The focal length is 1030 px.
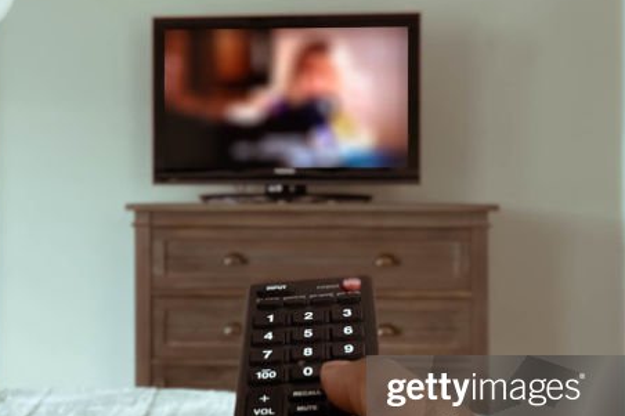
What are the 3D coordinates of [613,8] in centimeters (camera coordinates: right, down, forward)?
(91, -60, 324)

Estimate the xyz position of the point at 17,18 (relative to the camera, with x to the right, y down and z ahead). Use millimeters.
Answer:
(-905, -581, 3120)

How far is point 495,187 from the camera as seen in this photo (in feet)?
10.5

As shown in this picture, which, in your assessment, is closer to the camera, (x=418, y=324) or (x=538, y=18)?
(x=418, y=324)

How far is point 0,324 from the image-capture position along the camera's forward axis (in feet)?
10.2

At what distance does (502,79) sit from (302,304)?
105 inches

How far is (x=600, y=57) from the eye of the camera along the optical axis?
3.24m

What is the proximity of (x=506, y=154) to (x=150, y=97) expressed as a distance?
1104 mm

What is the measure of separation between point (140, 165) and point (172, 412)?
1.91 m

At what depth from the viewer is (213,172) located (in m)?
2.99

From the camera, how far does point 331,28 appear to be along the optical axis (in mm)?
3004

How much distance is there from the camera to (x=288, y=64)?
9.90 ft

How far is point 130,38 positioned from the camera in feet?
10.3

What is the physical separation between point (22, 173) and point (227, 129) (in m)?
0.66

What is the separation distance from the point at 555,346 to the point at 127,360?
131 centimetres

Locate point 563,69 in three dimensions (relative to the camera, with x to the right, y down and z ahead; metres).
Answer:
(0.76, -0.42, 3.23)

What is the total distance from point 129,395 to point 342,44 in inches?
70.1

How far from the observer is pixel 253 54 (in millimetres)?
3008

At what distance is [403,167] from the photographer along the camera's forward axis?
3018 millimetres

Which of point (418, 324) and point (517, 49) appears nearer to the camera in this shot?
point (418, 324)
